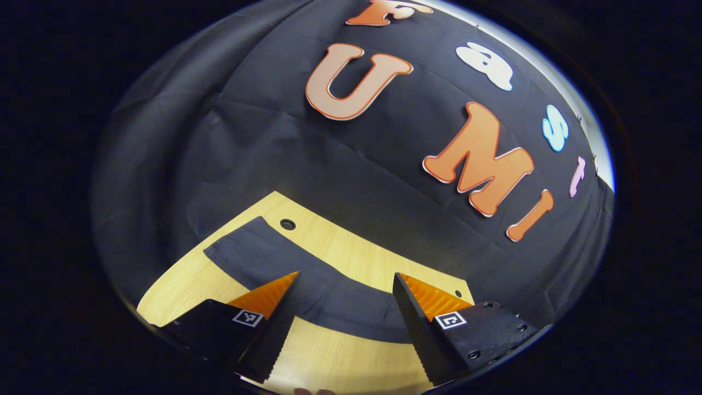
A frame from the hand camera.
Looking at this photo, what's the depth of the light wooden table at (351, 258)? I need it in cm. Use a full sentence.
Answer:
Looking through the camera, the light wooden table at (351, 258) is about 61.3 cm away.
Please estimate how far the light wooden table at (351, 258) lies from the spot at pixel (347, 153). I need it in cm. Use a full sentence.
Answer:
As the crow flies, the light wooden table at (351, 258) to the spot at pixel (347, 153) is 41.6 cm.
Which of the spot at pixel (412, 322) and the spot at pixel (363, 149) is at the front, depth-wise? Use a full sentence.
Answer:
From the camera's viewpoint, the closer of the spot at pixel (412, 322) and the spot at pixel (363, 149) is the spot at pixel (412, 322).
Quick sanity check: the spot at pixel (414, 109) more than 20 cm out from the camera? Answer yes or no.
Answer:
Yes.
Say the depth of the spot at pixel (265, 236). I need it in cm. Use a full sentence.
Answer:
The range from the camera to the spot at pixel (265, 236) is 49.0 cm.
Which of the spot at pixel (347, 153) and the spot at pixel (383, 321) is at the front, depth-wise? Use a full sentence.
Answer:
When the spot at pixel (347, 153) and the spot at pixel (383, 321) are compared by distance to the camera, the closer is the spot at pixel (383, 321).
